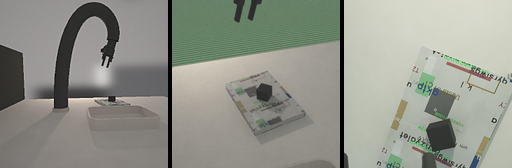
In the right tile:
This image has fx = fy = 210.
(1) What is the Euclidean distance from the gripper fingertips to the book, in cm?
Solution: 22.4 centimeters
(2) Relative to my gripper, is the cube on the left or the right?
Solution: Right
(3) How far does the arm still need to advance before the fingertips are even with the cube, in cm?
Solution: 17.0 centimeters
